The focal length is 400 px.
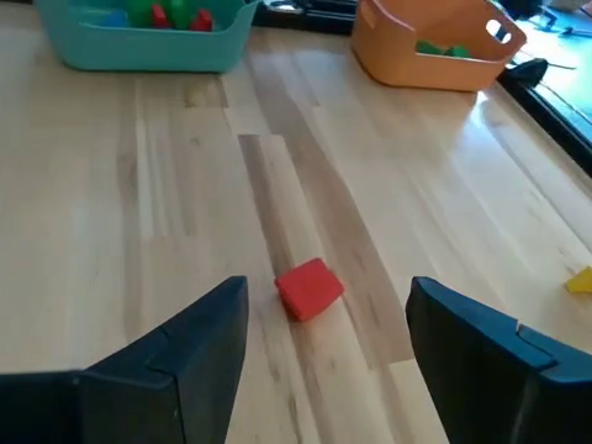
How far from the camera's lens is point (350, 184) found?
362 millimetres

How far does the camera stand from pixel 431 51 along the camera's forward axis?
571 millimetres

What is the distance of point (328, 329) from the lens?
0.265 m

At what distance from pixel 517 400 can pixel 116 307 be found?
23.1cm

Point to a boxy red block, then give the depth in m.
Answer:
(308,290), 0.258 m

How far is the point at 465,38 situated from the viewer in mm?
573

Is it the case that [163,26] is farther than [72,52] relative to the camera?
Yes

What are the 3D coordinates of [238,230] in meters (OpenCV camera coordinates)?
(-0.043, 0.006, 0.300)

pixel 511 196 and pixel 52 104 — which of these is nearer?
pixel 52 104

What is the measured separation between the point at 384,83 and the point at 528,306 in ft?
1.005

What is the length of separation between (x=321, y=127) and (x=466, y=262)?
7.43 inches

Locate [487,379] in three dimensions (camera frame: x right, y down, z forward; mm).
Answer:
(33, 27, 69)

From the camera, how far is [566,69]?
300.7 cm

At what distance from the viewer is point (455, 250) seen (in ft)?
1.115

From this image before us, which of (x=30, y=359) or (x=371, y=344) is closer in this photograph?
(x=30, y=359)

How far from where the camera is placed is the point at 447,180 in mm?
399

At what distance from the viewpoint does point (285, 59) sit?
1.580 feet

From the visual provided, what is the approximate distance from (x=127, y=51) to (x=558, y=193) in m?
0.459
